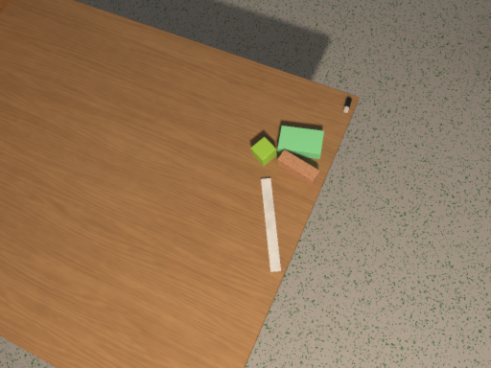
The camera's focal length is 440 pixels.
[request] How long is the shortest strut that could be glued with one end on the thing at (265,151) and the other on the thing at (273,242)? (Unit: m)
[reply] 0.037 metres.
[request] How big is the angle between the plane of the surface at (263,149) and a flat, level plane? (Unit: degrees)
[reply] 0°.
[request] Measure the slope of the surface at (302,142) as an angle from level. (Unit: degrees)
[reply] 0°.
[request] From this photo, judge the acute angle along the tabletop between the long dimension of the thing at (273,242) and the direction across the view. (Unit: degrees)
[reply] 85°.
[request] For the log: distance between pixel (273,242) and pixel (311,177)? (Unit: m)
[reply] 0.187 metres.
